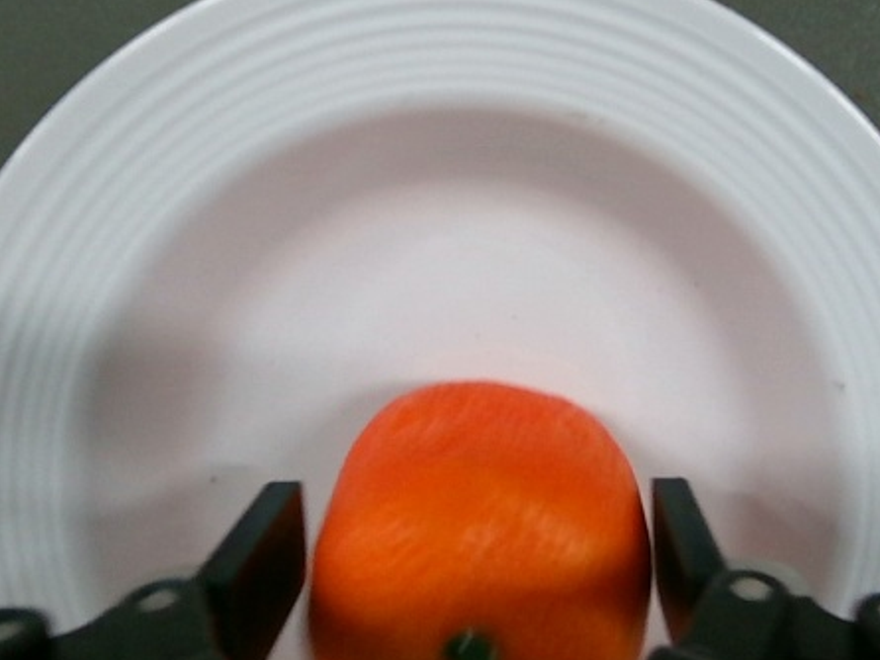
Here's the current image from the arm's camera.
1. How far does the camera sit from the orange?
about 125mm
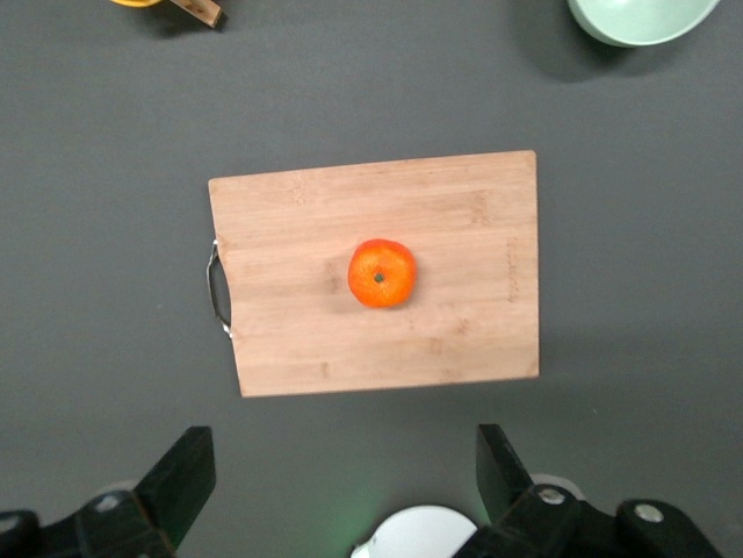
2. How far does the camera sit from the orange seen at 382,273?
about 415mm
